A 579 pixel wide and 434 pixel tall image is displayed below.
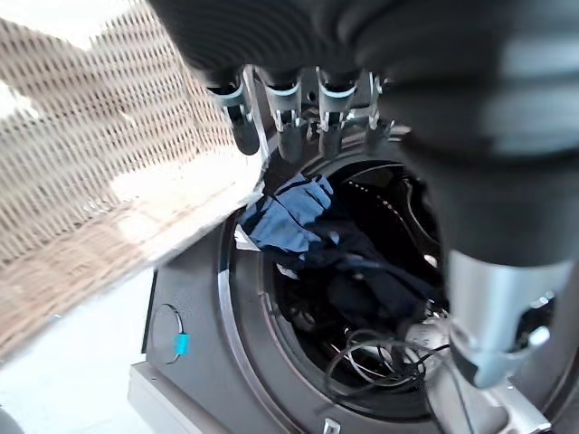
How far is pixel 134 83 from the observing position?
0.264 m

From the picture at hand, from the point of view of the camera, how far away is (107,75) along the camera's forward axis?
0.246m

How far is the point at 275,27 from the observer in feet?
0.210

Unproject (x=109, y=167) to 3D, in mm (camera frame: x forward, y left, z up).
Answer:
(269, 174, 61)

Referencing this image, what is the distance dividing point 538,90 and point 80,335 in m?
0.712

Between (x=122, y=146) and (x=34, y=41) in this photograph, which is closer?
(x=34, y=41)

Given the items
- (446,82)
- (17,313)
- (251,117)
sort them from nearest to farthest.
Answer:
(446,82) < (251,117) < (17,313)

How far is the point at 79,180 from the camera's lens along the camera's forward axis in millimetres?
252

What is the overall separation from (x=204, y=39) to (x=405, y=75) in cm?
5.0

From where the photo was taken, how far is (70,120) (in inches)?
9.24

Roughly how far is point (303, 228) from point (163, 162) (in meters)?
0.195

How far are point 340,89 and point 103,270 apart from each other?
22.5 centimetres

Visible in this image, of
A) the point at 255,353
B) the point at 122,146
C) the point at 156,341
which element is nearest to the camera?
the point at 122,146

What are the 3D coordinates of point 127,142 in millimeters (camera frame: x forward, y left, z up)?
(274, 161, 86)

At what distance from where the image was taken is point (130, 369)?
0.641m

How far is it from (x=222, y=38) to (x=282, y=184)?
0.353 metres

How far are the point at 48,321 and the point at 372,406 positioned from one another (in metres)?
0.364

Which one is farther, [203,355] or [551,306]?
[203,355]

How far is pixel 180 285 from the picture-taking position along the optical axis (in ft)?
1.888

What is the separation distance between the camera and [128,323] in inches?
24.26

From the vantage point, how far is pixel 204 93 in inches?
11.74

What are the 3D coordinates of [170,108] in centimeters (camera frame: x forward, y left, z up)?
(29.9, 13.1, 13.0)
